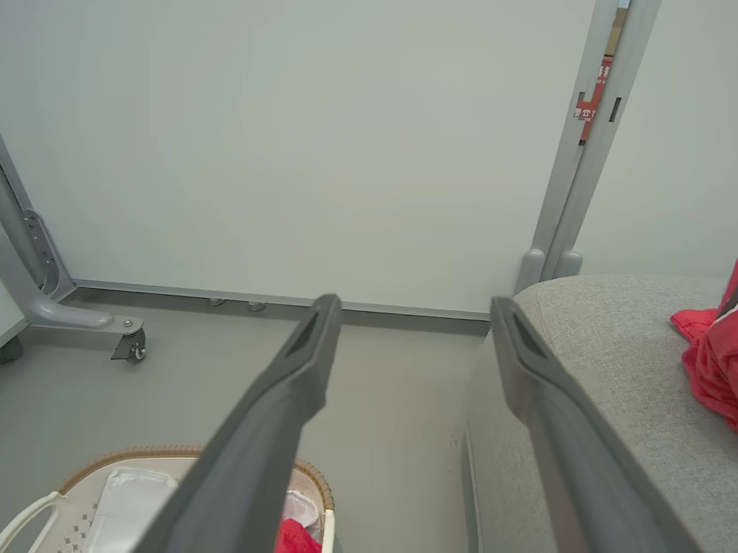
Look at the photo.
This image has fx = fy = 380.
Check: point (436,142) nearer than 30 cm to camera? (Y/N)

N

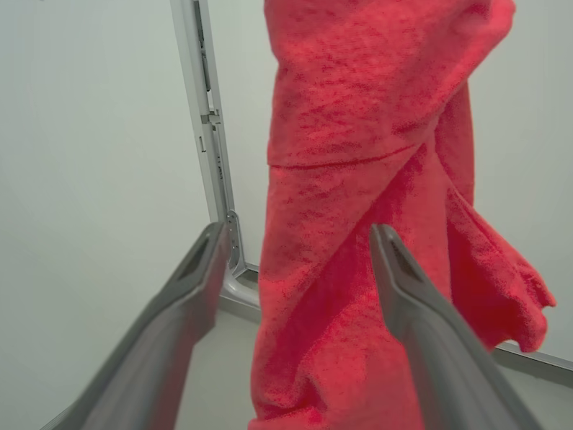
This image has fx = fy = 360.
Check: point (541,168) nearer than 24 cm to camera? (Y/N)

N

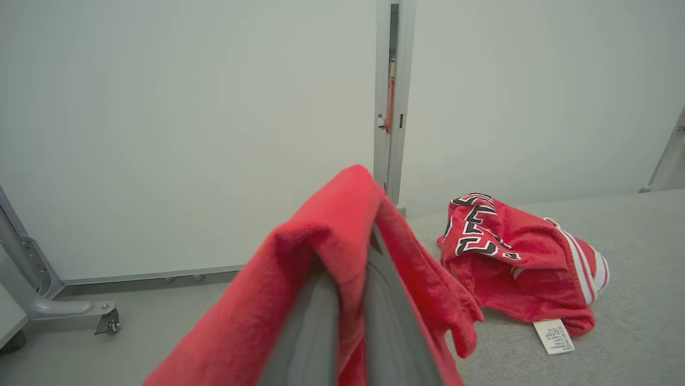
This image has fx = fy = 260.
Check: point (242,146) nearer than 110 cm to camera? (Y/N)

Y

